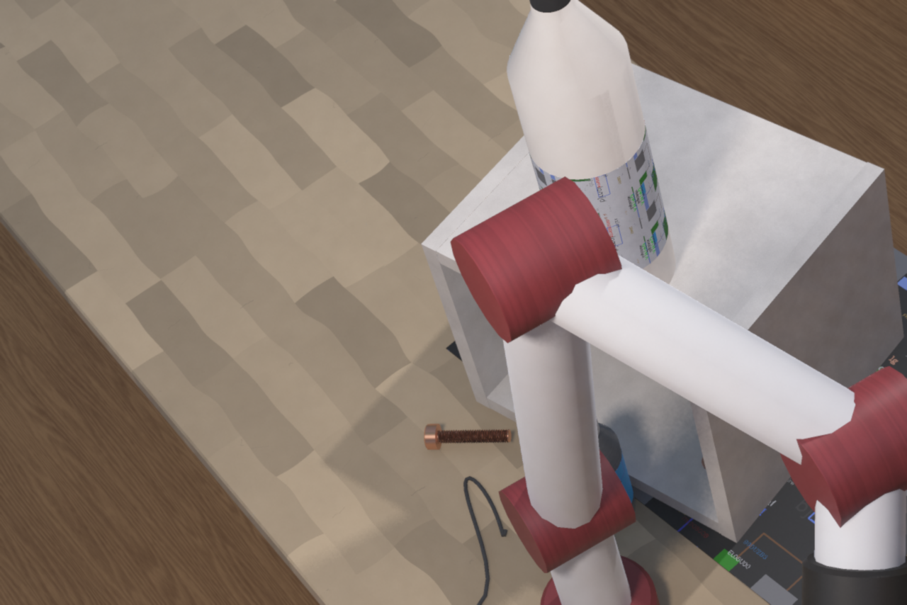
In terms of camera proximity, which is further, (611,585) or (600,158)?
(611,585)

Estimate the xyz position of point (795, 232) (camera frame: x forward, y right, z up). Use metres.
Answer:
(1.841, 0.267, 0.055)

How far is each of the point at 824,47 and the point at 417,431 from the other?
4.175 feet

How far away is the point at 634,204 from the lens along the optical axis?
1.747m

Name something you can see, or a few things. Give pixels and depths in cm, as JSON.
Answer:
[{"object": "bolt", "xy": [452, 436], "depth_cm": 204.4}]

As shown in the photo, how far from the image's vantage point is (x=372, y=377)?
2.124 meters

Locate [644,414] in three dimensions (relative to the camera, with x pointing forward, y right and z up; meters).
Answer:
(2.011, 0.163, -0.096)

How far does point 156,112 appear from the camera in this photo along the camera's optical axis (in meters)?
2.408

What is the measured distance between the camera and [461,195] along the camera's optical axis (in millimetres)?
2242

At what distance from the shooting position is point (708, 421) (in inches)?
70.90

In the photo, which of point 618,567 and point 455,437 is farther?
point 455,437

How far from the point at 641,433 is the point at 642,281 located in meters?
0.607

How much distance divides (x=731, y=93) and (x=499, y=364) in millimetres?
1168

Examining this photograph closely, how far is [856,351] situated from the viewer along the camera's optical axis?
1.959 meters

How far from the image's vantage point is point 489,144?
227.7cm

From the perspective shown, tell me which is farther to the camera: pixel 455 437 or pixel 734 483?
pixel 455 437

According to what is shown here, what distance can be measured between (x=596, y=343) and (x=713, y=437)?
425 mm

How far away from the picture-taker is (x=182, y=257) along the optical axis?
227.1 centimetres
